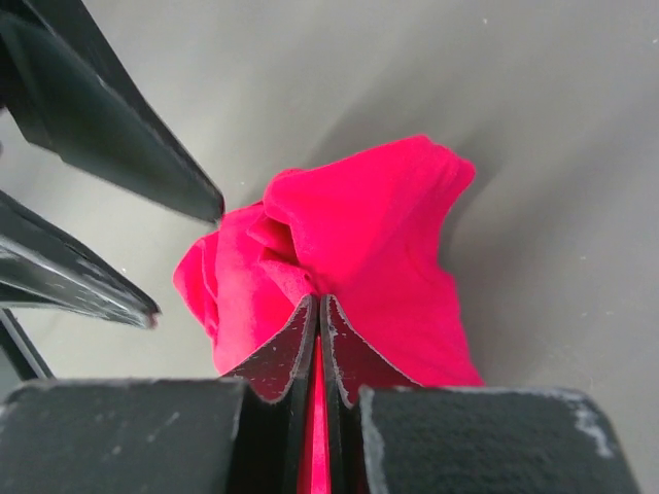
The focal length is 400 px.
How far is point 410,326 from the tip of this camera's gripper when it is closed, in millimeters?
42

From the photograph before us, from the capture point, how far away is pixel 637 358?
194 millimetres

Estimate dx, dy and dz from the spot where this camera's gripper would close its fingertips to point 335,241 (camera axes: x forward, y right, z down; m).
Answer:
(-0.004, 0.006, -0.023)

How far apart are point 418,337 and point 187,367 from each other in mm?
208

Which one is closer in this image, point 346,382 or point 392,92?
point 346,382

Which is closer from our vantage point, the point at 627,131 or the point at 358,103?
the point at 627,131

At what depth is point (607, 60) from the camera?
18.8 centimetres

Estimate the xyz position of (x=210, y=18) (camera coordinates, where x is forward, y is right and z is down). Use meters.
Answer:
(0.271, -0.081, -0.158)

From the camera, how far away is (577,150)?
0.643ft

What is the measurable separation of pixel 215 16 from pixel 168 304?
0.682 ft

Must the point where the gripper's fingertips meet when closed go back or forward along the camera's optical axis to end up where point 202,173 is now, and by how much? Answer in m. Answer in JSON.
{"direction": "back", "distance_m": 0.025}

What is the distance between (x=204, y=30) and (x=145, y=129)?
20.2cm

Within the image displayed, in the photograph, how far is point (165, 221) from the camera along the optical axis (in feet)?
0.992

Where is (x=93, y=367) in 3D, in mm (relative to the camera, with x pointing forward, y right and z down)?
(349, -206, 103)

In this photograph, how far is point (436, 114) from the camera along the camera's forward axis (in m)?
0.220

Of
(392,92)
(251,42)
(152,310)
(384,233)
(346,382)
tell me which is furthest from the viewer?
(251,42)

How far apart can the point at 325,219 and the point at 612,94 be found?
155 millimetres

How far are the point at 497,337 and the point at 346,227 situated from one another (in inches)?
4.90

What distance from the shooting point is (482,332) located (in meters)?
0.221

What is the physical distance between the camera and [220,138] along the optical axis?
0.908 feet

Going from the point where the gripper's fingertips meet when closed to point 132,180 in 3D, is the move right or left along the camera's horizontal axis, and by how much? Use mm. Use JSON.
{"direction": "left", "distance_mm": 62}

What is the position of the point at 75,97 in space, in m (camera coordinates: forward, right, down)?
(0.113, -0.072, -0.043)

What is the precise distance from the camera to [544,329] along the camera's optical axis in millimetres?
209

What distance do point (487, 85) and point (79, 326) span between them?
367mm

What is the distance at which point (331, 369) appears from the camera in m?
0.083

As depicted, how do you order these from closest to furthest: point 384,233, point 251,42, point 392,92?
1. point 384,233
2. point 392,92
3. point 251,42

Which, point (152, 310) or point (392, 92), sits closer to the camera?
point (152, 310)
